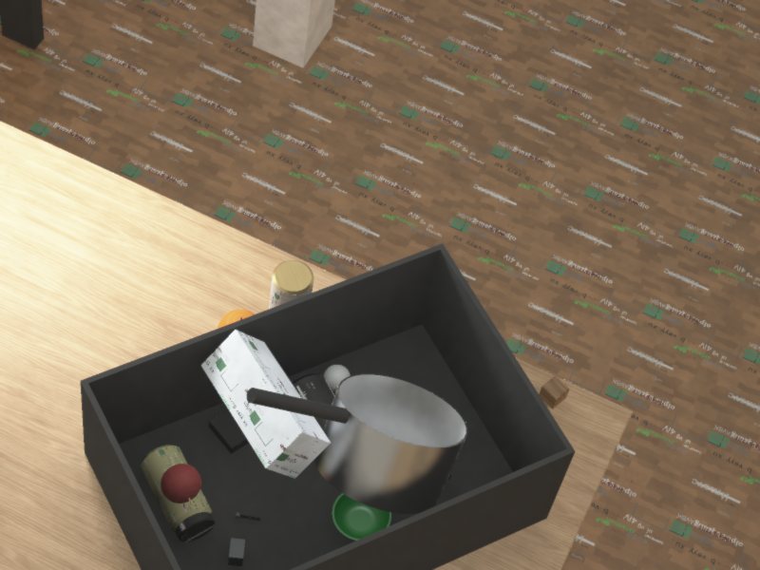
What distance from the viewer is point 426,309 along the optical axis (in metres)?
2.883

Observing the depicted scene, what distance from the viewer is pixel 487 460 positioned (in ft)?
9.169

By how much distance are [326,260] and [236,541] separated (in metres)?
1.489

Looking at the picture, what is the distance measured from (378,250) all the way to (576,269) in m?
0.462

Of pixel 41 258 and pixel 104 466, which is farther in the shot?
pixel 41 258

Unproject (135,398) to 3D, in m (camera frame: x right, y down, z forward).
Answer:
(-0.365, 0.169, 2.649)

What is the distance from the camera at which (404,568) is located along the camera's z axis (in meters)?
2.616

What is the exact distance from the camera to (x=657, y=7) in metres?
4.616

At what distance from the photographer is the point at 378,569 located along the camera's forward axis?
2.565m

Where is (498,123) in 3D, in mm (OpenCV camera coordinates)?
(289, -396, 4341)

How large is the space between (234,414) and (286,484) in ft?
0.727

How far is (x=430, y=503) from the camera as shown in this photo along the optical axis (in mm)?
2556

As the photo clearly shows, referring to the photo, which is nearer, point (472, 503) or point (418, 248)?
point (472, 503)

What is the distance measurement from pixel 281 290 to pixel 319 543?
15.85 inches

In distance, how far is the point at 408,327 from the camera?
2.906m

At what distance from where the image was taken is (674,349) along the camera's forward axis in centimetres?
403.1

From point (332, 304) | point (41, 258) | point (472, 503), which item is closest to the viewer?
point (472, 503)
